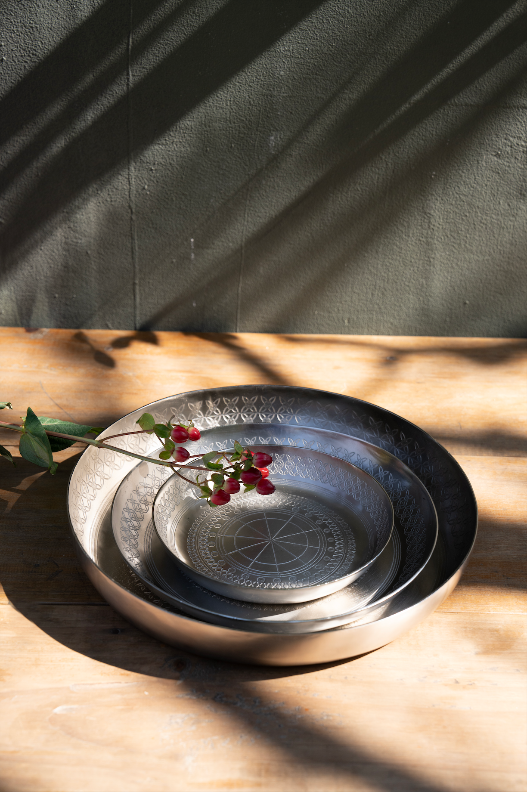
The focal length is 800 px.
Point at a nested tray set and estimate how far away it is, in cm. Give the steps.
Location: (287, 541)
Endpoints: (71, 528), (474, 525)
Size in the image = sqrt((474 - 71)**2 + (528 - 525)**2) = 403 px
Physical size ~ 27.7 cm
Distance = focal length * physical size / size in the image = 800 * 27.7 / 403 = 55.0 cm
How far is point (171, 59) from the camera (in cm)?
76.0
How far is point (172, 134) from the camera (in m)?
0.795
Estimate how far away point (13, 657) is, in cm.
47.2
